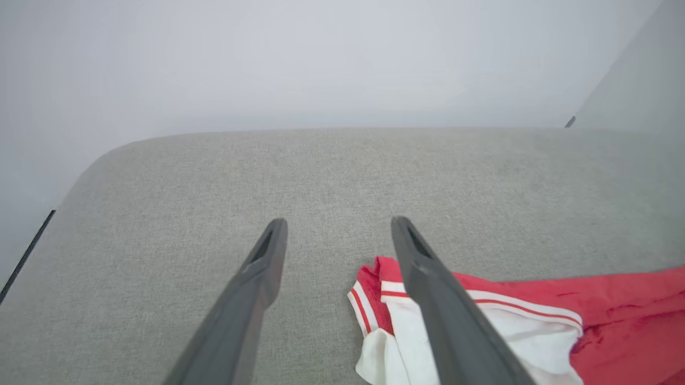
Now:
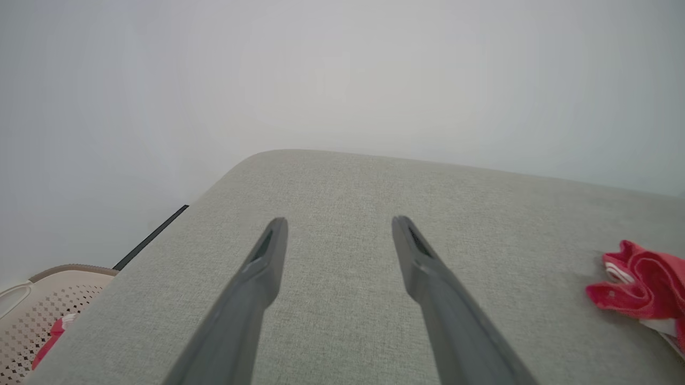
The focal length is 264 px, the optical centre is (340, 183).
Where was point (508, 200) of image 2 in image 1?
[415, 193]
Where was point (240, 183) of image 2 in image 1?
[73, 231]
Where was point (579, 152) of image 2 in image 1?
[488, 88]
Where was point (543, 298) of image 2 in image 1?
hidden
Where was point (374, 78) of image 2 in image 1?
[246, 20]
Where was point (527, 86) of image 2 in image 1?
[436, 19]
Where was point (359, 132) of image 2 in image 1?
[245, 93]
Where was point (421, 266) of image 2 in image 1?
on the gripper
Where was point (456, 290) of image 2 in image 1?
on the gripper
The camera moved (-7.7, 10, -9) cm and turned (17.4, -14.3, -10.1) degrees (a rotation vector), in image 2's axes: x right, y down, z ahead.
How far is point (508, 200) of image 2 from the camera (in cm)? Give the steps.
Match in image 1: (415, 193)
Lens distortion: small
Corrected for the turn = (415, 193) rotated by (-17.4, 14.3, 10.1) degrees = (491, 306)
Shift in y = 306 - 200 = 106 px
Pixels from centre = 306 - 183 = 123 px
Depth = (focal length · move down - pixels from centre · move ahead) / shift = (264 · 10 - 123 · (-9)) / 106 = (2640 - (-1107)) / 106 = 3747 / 106 = 35.3 cm
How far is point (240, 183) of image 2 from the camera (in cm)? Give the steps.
Match in image 1: (73, 231)
Lens distortion: too large to triangulate
Estimated depth ≈ 41.4 cm
